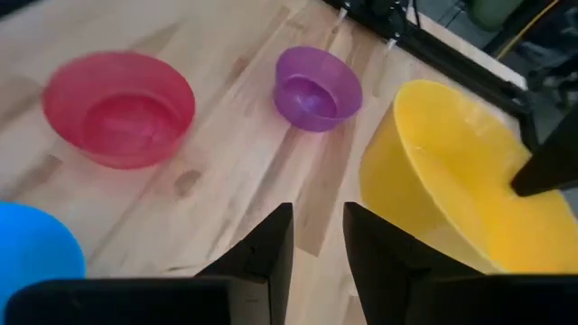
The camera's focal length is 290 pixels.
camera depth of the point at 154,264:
24.6 cm
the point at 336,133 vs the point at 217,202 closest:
the point at 217,202
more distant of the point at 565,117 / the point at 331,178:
the point at 331,178
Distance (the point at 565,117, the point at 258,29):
39.0 cm
